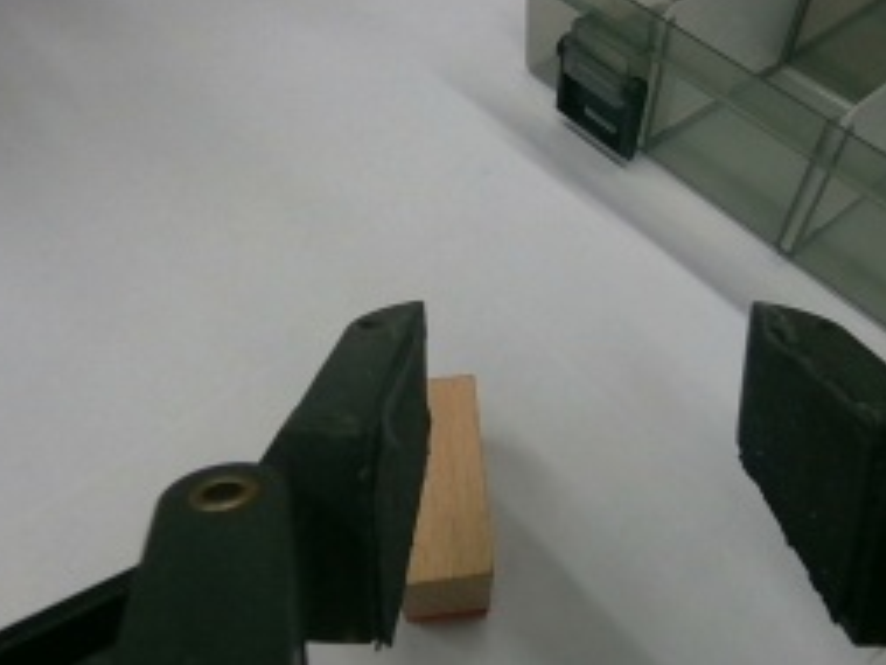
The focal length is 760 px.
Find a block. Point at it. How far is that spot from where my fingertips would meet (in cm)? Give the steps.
Where the fingertips would meet: pixel (580, 358), depth ≈ 11.2 cm
Block: pixel (450, 502), depth ≈ 12.0 cm
Ahead = object depth − fingertip depth = 12.0 − 11.2 = 0.8 cm
Right of the fingertips ≈ -2.0 cm
Down from the fingertips ≈ 2.3 cm
Distance = √(ahead² + right² + down²) = √(0.8² + (-2.0)² + 2.3²) = 3.2 cm
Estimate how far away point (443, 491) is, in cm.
12.1
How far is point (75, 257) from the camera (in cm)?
18.1
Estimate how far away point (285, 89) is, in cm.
22.0
